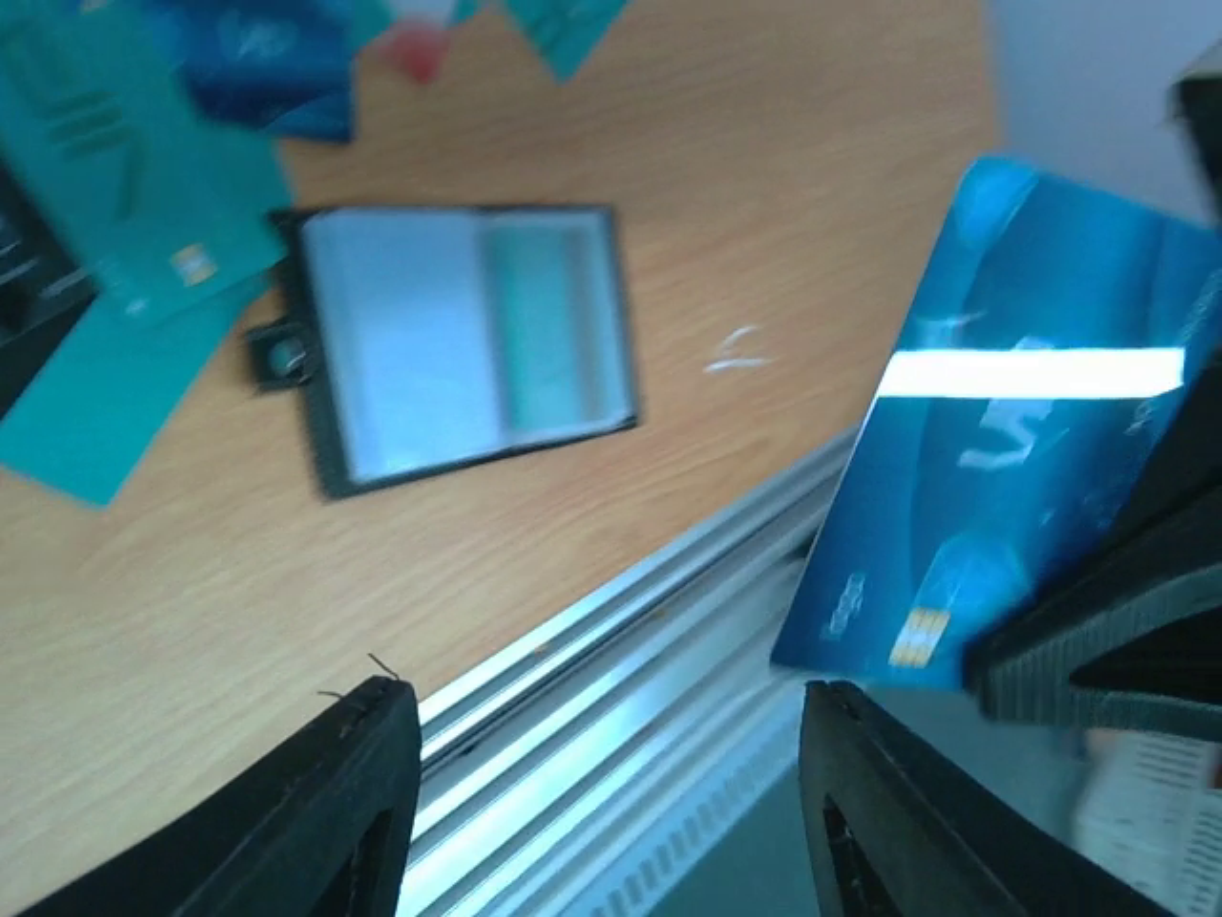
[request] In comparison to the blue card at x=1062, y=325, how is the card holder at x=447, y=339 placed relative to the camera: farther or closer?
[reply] farther
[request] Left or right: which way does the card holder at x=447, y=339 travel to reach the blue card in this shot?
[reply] right
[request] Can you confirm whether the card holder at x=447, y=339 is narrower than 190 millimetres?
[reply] yep
